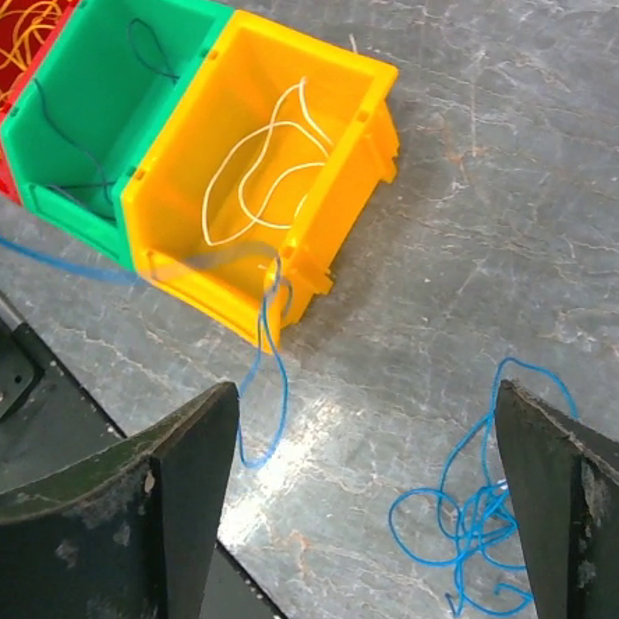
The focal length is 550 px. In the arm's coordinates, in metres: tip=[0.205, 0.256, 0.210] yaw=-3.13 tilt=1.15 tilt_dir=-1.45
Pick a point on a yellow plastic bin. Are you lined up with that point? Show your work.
Yellow plastic bin: at (258, 59)
Spot straight below the gripper: (442, 438)
Error right in the image ≈ -0.101 m
Error up in the image ≈ 0.243 m
Image right, in the arm's axes = (cos(yaw), sin(yaw)) = (cos(-3.13), sin(-3.13)) = (-1.000, -0.012)
Image up, in the arm's axes = (-sin(yaw), cos(yaw)) = (0.012, -1.000)
Move = error right * image right + error up * image up = -0.101 * (-1.000, -0.012) + 0.243 * (0.012, -1.000) = (0.104, -0.242) m
New position = tip + move = (0.205, 0.256) + (0.104, -0.242) = (0.309, 0.014) m
Distance to move = sqrt(0.104^2 + (-0.242)^2) = 0.263 m
Lined up (within 0.02 m)? 0.263 >= 0.02, so no
